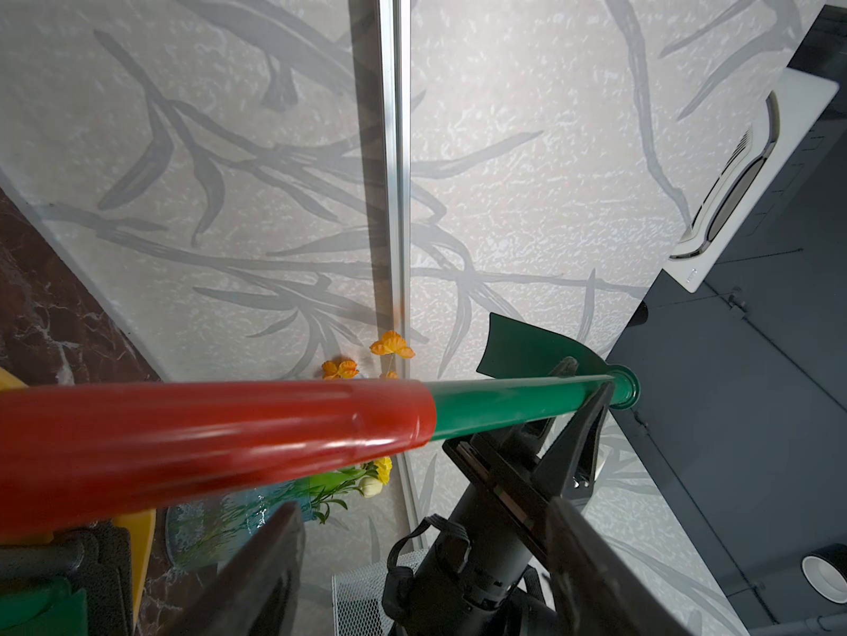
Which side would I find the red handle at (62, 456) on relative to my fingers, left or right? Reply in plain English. Relative to my fingers, the red handle at (62, 456) is on my left.
